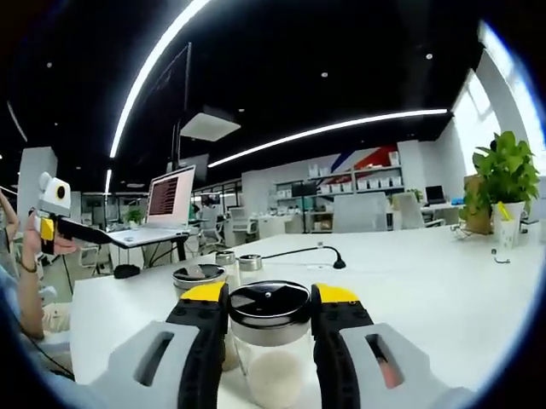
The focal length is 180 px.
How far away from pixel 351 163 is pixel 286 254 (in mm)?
4798

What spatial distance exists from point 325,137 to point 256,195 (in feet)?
9.09

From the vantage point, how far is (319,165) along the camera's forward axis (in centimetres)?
522.9

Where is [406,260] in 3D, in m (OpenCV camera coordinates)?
(0.388, 0.162, 0.391)

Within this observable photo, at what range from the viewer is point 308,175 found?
5.32m

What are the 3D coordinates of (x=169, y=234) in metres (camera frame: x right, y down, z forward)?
(-0.339, 0.102, 0.525)

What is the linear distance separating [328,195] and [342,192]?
1.393 ft

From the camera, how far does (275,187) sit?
5.66 metres

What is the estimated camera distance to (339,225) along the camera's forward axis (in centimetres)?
139.6

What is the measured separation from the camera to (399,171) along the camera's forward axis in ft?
12.75

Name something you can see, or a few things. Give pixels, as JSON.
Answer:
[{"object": "white worktop", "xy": [426, 282]}]

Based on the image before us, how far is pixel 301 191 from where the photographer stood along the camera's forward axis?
397.0 centimetres

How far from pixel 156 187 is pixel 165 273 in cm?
45.1

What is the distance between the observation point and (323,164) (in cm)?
516.6

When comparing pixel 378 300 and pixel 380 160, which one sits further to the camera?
pixel 380 160

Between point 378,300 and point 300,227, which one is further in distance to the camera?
point 300,227

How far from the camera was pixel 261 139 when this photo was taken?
14.010ft

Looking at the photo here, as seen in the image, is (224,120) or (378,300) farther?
(224,120)
